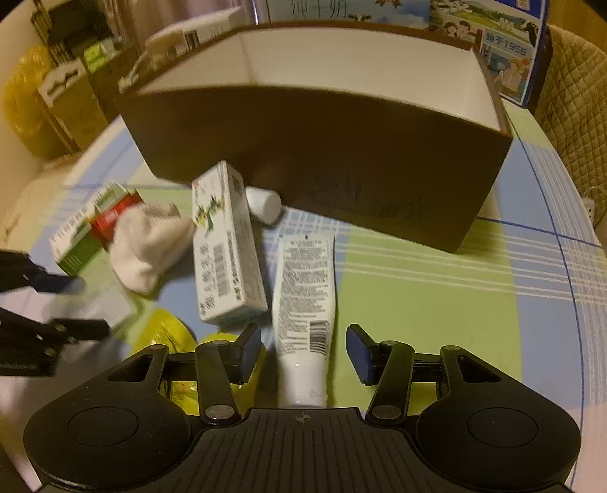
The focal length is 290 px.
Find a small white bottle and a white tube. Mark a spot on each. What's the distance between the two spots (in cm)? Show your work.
Small white bottle: pixel (265, 204), depth ~ 22.7 cm
White tube: pixel (303, 288), depth ~ 19.9 cm
Offset across the image ~ 7.2 cm
Depth offset = 22.7 - 19.9 = 2.8 cm
Distance = sqrt(offset across the image**2 + depth offset**2) = sqrt(7.2**2 + 2.8**2) = 7.7 cm
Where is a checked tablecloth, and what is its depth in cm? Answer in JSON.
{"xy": [436, 288], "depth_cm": 19.7}
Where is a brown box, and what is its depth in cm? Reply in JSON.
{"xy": [323, 151], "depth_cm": 18.1}
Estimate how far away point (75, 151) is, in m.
0.961
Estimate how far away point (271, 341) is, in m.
0.190
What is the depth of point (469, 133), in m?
0.123
